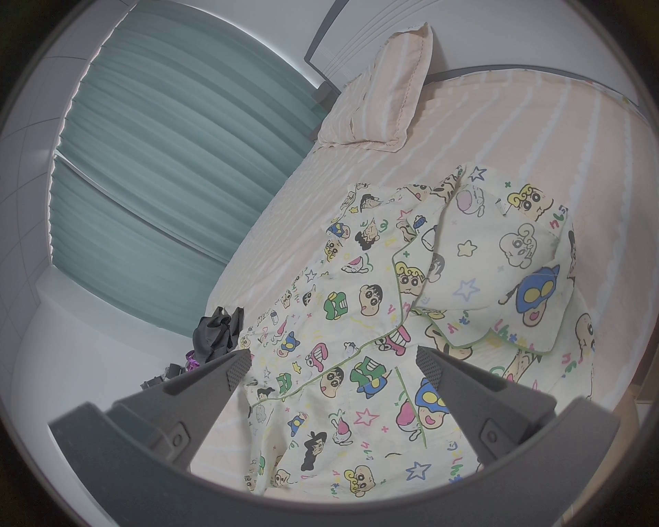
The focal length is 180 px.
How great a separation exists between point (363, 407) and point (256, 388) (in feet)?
0.947

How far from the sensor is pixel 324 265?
347 millimetres

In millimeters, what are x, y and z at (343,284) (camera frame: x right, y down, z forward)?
(23, 35, 284)

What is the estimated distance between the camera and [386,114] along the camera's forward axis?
0.357 metres

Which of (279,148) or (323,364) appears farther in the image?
(279,148)

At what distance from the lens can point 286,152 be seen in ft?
4.251

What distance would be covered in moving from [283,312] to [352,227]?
23.6 centimetres

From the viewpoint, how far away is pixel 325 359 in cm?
23.8

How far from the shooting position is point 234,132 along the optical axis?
1.075 m

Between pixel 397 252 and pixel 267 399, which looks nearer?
pixel 397 252

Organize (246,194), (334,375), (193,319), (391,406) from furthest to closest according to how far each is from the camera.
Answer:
(193,319) > (246,194) > (334,375) > (391,406)

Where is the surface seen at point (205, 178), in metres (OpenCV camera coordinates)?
(-1.014, -0.692, 1.185)

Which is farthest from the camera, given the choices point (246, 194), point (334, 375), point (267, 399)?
point (246, 194)

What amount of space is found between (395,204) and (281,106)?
150.0 centimetres

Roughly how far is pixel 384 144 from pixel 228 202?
141.5cm

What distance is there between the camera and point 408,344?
173mm

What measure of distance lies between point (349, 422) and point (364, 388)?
0.150 feet

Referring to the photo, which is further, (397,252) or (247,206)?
(247,206)

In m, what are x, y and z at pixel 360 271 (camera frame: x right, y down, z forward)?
(0.048, 0.012, 0.271)

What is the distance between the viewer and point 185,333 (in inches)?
79.36

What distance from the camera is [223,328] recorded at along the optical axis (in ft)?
1.885

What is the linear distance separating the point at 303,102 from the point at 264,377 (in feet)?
5.765

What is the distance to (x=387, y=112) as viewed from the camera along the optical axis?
13.92 inches
